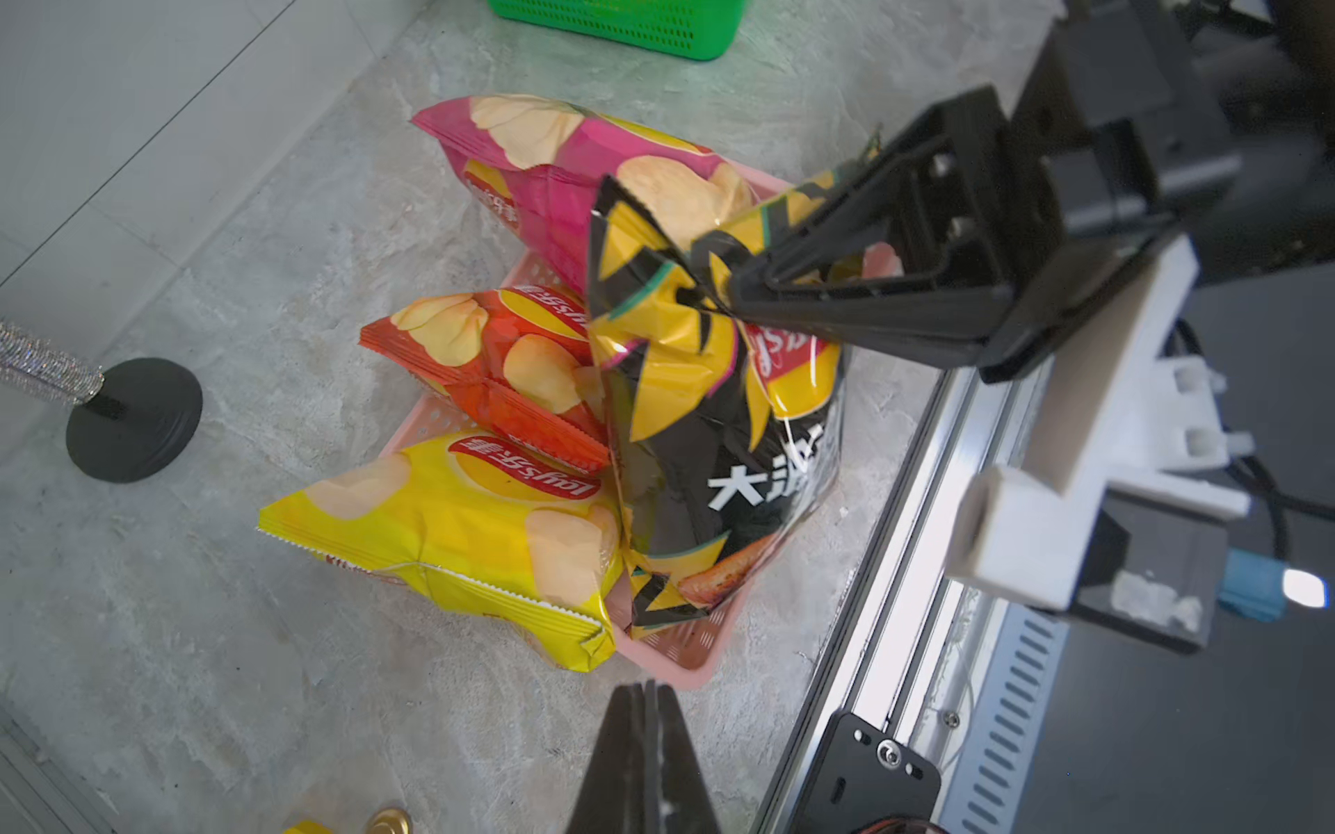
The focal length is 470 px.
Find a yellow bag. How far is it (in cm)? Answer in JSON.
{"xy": [466, 519], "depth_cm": 20.0}
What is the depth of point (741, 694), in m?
0.333
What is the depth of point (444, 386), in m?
0.267
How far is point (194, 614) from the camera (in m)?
0.376
